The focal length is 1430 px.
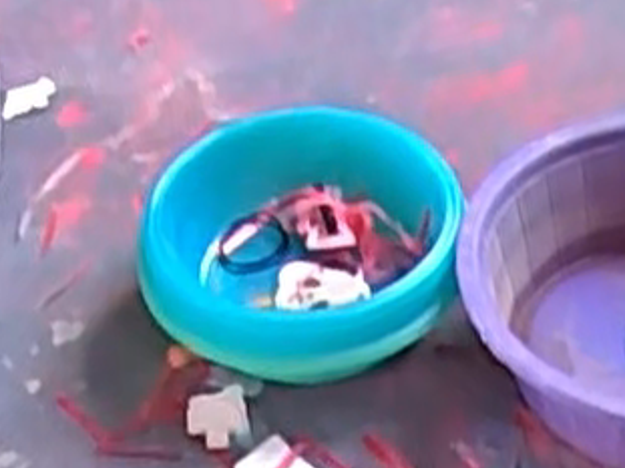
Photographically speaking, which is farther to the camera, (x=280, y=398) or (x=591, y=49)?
(x=591, y=49)

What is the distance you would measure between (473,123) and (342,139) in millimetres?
293

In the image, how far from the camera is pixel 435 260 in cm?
98.0

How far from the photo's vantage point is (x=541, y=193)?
1.05 m

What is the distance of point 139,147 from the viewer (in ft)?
4.33

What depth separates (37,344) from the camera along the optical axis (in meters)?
1.14

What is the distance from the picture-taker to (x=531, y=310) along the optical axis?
105.0 cm

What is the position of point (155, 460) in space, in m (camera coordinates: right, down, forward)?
(-0.109, 0.158, 1.006)

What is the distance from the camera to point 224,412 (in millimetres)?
1024

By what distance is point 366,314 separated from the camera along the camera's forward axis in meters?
0.97

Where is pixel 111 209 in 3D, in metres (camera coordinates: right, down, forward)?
(-0.171, -0.021, 1.227)

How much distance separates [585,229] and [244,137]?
267mm

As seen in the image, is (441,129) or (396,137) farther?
(441,129)

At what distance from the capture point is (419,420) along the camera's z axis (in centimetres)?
101.2

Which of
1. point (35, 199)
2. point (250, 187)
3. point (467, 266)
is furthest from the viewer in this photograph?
point (35, 199)

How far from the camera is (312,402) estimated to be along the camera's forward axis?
1.04 meters

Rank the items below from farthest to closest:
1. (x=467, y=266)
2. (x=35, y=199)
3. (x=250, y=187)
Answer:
(x=35, y=199)
(x=250, y=187)
(x=467, y=266)

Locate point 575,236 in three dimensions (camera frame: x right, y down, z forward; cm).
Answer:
(19.9, 0.2, 107.2)

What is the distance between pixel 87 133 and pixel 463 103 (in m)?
0.36

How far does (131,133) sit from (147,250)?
0.35 metres

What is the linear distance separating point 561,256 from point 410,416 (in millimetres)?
172

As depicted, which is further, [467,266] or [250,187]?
[250,187]

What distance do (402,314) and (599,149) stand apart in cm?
20.5
